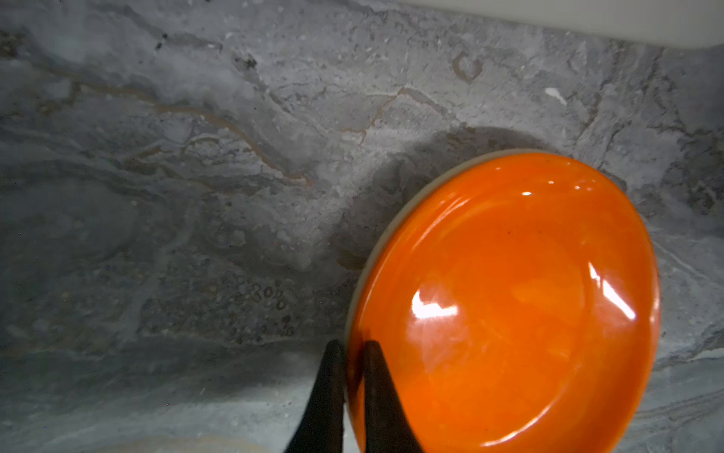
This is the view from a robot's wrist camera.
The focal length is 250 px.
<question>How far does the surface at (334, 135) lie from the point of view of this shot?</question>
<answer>Looks like 10.1 centimeters.</answer>
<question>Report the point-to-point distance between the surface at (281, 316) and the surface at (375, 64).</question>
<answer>10.3 centimeters</answer>
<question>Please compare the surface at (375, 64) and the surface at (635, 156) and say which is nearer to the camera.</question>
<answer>Looks like the surface at (375, 64).</answer>
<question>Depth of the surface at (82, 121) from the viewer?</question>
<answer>The depth is 8.2 centimeters.</answer>
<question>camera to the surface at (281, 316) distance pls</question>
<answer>Roughly 10.5 centimeters.</answer>
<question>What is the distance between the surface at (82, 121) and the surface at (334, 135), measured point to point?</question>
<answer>They're about 8.3 centimeters apart.</answer>
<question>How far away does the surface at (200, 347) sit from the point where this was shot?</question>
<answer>10.0 centimeters.</answer>
